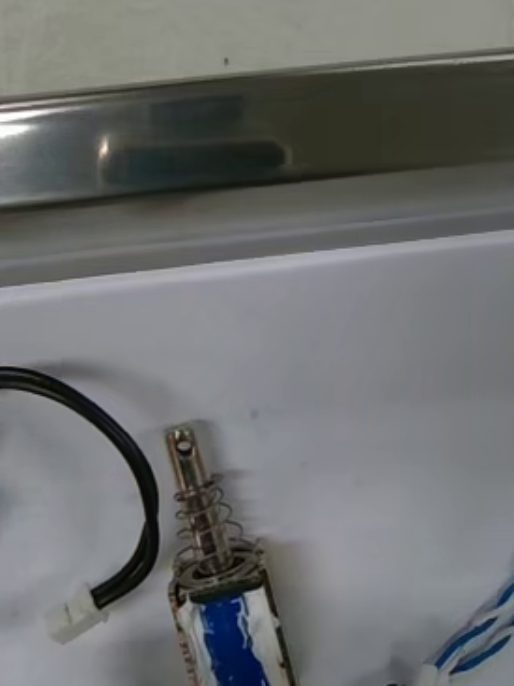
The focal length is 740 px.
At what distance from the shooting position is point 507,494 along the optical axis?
4.81 inches

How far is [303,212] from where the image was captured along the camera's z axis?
0.10 m

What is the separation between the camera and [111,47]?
10.9 centimetres

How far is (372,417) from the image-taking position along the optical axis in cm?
11.8

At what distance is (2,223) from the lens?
84 millimetres

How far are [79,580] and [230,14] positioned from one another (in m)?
0.09

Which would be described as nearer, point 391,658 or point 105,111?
point 105,111

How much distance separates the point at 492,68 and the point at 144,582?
9.1 centimetres

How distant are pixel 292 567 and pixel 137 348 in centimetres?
4.5

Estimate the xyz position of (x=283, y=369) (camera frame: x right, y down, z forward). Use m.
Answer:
(0.004, 0.004, 0.116)

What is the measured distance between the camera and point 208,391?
11.5 centimetres

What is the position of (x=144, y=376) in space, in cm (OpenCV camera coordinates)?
(-1.7, 0.5, 11.4)

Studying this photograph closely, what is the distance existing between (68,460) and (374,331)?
0.05 meters

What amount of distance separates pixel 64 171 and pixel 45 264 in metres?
0.03

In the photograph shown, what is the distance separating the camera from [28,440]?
11.4cm

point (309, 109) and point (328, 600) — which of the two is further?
point (328, 600)

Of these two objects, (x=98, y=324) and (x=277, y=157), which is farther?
(x=98, y=324)

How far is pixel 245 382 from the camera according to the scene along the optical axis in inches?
4.54

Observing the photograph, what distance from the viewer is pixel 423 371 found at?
118mm

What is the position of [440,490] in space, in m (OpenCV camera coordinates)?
(0.030, 0.025, 0.121)

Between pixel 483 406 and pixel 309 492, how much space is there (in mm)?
32
